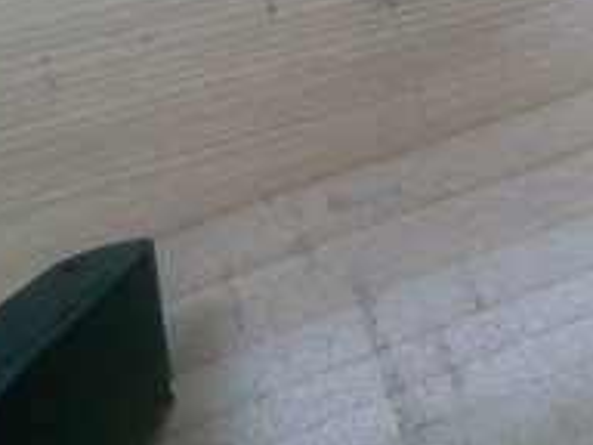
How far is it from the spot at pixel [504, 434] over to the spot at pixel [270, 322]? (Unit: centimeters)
~4.0 cm
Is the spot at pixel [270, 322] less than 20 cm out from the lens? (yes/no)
yes
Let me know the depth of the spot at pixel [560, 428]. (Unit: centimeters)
~9.3 cm
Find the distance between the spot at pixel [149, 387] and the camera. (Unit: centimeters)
~8.6 cm
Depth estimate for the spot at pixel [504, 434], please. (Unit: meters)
~0.094 m
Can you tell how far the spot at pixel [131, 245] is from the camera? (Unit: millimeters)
~87 mm
